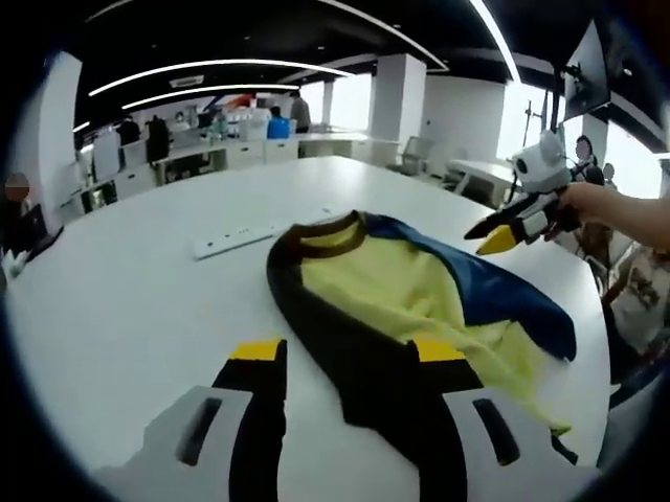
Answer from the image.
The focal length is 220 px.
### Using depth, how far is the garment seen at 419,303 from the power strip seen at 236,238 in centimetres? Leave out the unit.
28.1

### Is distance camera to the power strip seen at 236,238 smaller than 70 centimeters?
Yes

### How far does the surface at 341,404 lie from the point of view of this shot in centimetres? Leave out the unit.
13.5

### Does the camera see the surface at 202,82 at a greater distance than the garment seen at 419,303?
Yes

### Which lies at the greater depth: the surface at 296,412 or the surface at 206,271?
surface at 206,271

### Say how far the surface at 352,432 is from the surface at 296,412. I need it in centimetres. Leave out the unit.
4.2

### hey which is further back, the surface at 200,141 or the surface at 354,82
surface at 354,82

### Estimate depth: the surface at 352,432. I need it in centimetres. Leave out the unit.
11.5

